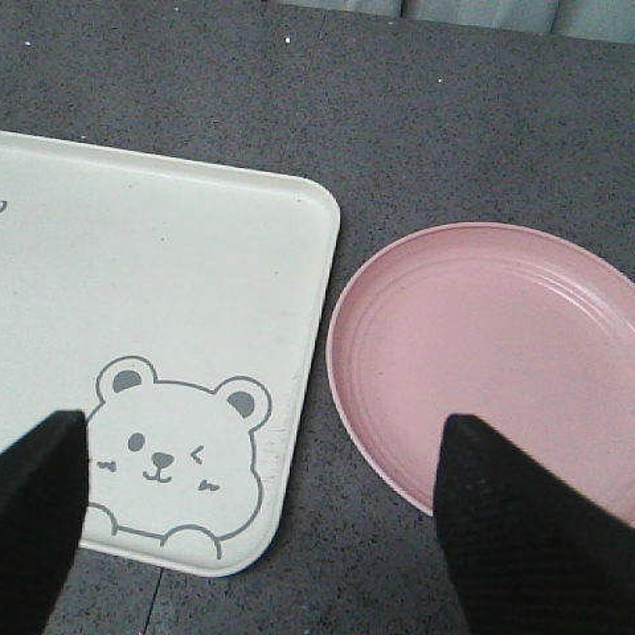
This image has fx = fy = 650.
between the bear drawing and the pink plate at (504, 324), the one farther from the fingertips is the pink plate.
direction to move the bear drawing to reach the tray at (35, 277), left or right: left
Considering only the image's vertical axis, the way the tray at (35, 277) lies from the bear drawing is up.
